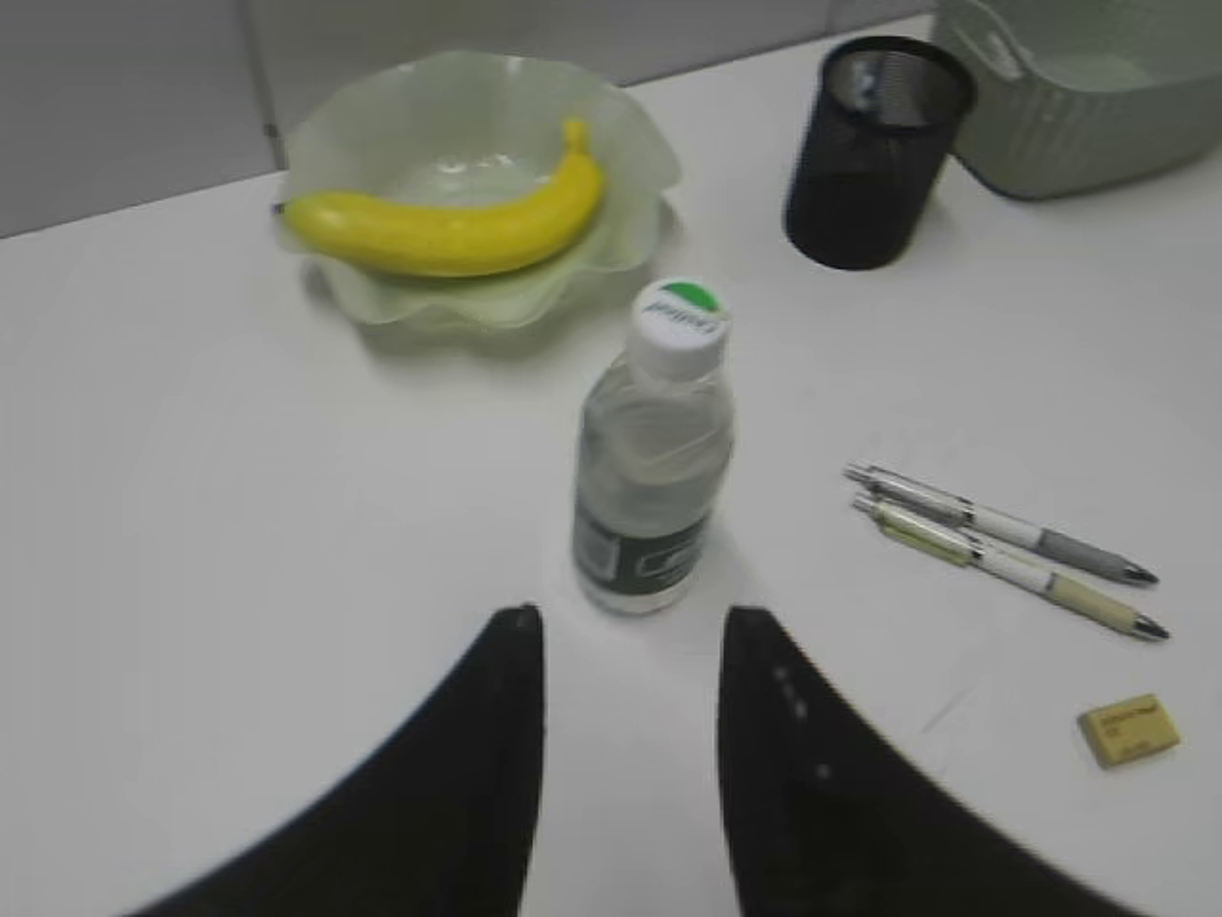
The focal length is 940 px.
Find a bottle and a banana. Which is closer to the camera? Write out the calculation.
Bottle: pixel (655, 447), depth ≈ 32.3 cm
Banana: pixel (375, 234), depth ≈ 48.6 cm
Compare the depths: 32.3 < 48.6
Closer: bottle
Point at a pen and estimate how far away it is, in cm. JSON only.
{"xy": [898, 520], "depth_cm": 44.1}
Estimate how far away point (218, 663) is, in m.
0.40
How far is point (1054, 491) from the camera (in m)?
0.46
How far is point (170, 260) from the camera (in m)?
0.53
